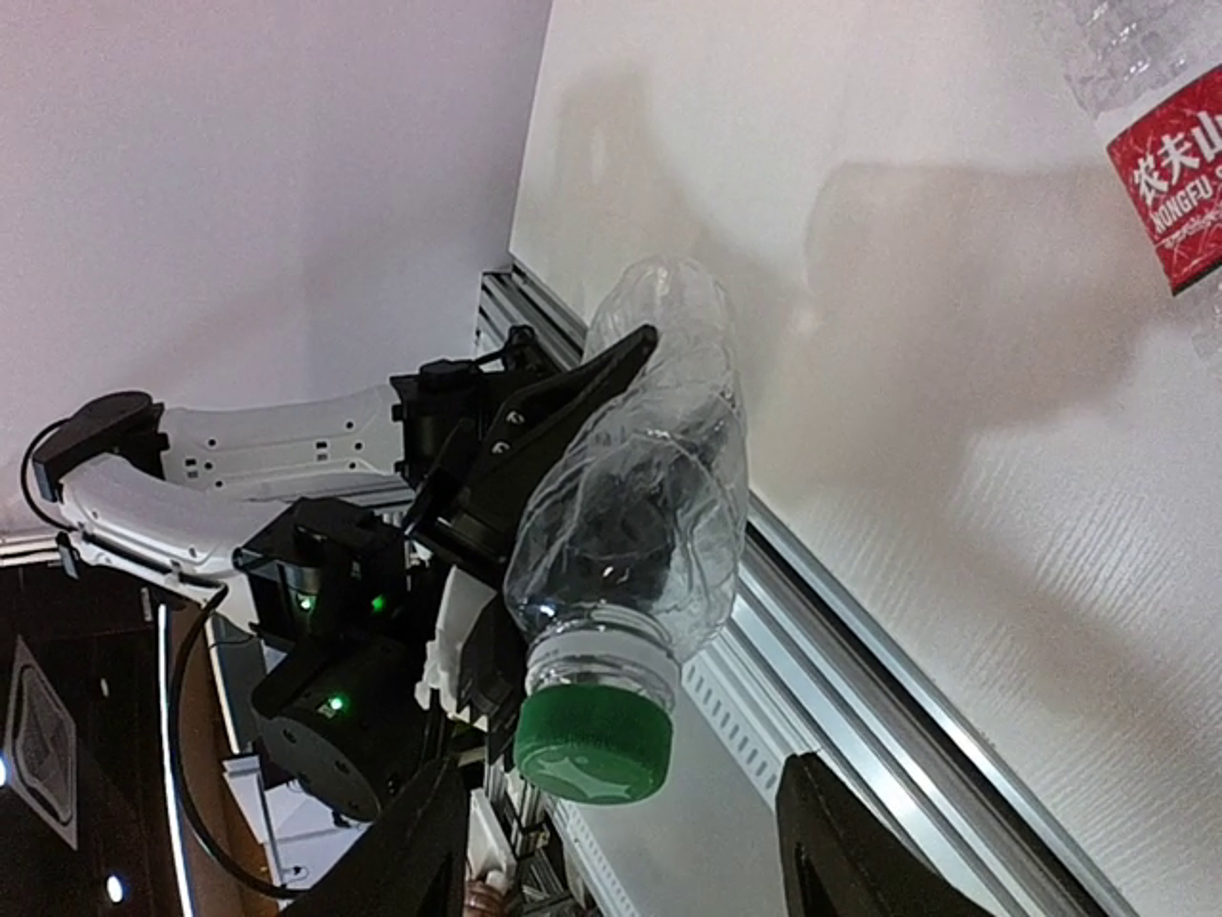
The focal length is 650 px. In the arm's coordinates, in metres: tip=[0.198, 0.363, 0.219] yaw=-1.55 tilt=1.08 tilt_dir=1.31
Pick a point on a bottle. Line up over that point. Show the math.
Bottle: at (621, 577)
Where the gripper would land: (1110, 537)
Gap right in the image ~ -0.047 m
Gap up in the image ~ 0.016 m, ignoring height (the point only appears below the landing spot because of the viewpoint)
Image right, in the arm's axes = (cos(yaw), sin(yaw)) = (cos(-1.55), sin(-1.55)) = (0.021, -1.000)
Image up, in the arm's axes = (-sin(yaw), cos(yaw)) = (1.000, 0.021)
Move = gap right * image right + gap up * image up = -0.047 * (0.021, -1.000) + 0.016 * (1.000, 0.021) = (0.015, 0.047) m
Target = tip + move = (0.198, 0.363) + (0.015, 0.047) = (0.213, 0.410) m
Length of the move = sqrt(0.015**2 + 0.047**2) = 0.049 m
Lined up to begin with (within 0.02 m)? 0.049 >= 0.02, so no
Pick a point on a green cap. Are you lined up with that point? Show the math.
Green cap: at (592, 744)
Where the gripper would land: (1110, 537)
Gap right in the image ~ -0.018 m
Gap up in the image ~ -0.003 m
Image right, in the arm's axes = (cos(yaw), sin(yaw)) = (cos(-1.55), sin(-1.55)) = (0.021, -1.000)
Image up, in the arm's axes = (-sin(yaw), cos(yaw)) = (1.000, 0.021)
Move = gap right * image right + gap up * image up = -0.018 * (0.021, -1.000) + (-0.003) * (1.000, 0.021) = (-0.003, 0.018) m
Target = tip + move = (0.198, 0.363) + (-0.003, 0.018) = (0.195, 0.381) m
Length of the move = sqrt((-0.003)**2 + 0.018**2) = 0.018 m
Lined up (within 0.02 m)? 0.018 < 0.02, so yes
